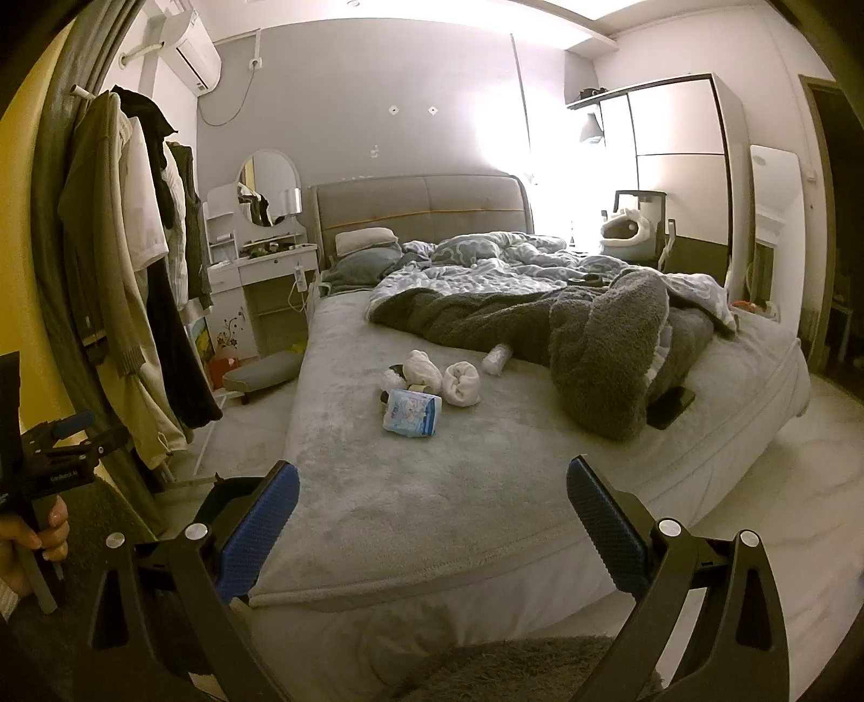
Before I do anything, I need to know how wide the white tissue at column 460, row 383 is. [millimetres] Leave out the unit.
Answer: 56
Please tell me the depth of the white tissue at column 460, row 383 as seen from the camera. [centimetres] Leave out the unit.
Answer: 47.4
